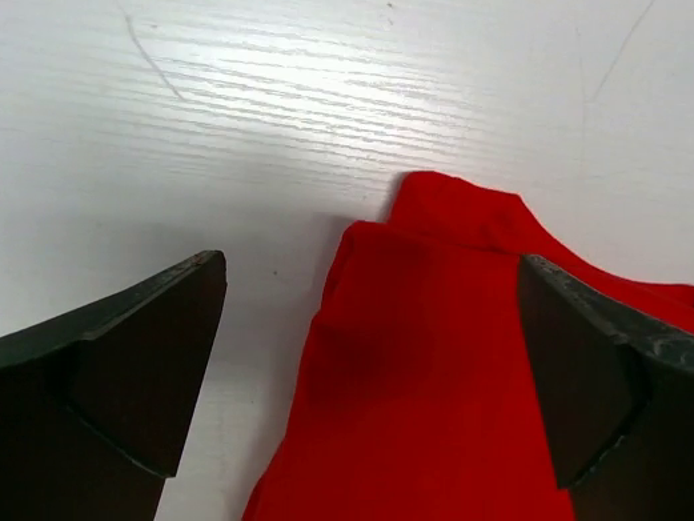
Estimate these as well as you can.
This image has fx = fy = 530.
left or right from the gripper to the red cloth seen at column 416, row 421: right
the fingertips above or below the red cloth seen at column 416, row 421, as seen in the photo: above
